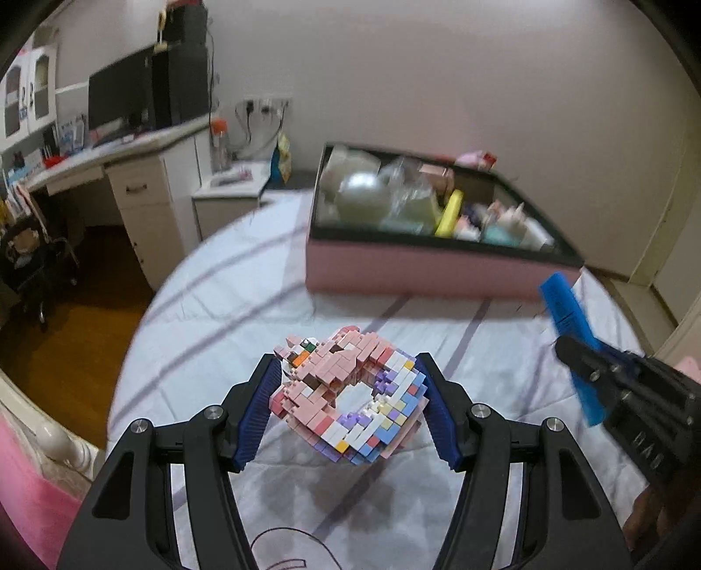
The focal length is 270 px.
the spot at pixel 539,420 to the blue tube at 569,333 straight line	65 mm
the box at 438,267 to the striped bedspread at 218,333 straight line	163 mm
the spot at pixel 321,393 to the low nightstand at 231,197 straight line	1019 mm
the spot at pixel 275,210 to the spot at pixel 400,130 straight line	1099 mm
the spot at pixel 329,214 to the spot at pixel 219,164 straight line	1161 mm
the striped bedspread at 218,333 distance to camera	166 mm
